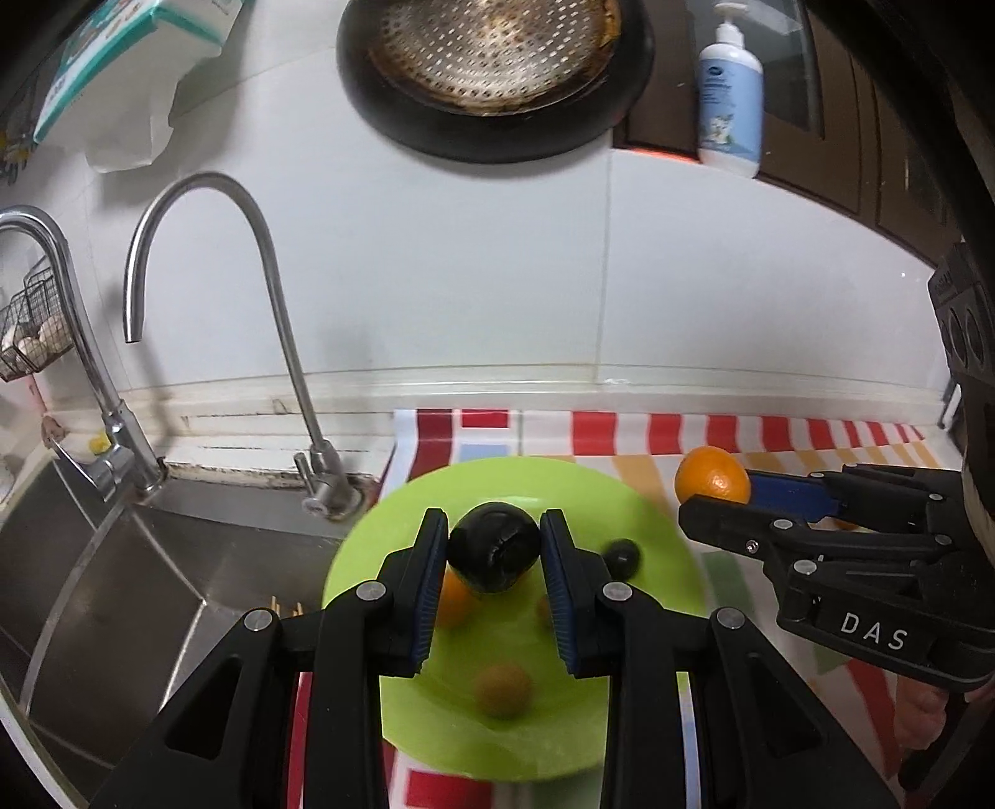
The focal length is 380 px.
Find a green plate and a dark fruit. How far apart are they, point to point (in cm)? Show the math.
Green plate: at (660, 517), depth: about 23.4 cm
Dark fruit: at (495, 556), depth: about 11.0 cm
Difference across the image: about 11.4 cm
Depth difference = 23.4 - 11.0 = 12.4 cm
Distance = sqrt(difference across the image^2 + depth difference^2) = sqrt(11.4^2 + 12.4^2) = 16.8 cm
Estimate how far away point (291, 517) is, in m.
0.289
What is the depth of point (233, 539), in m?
0.266
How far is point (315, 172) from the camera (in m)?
0.232
